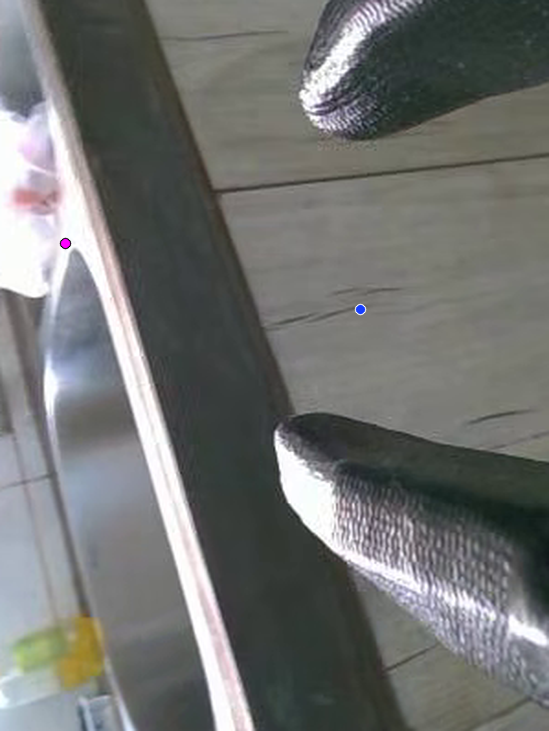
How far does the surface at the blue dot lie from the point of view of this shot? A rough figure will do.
55 cm

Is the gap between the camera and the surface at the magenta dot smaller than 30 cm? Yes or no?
No

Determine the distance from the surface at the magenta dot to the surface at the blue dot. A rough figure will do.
26 cm

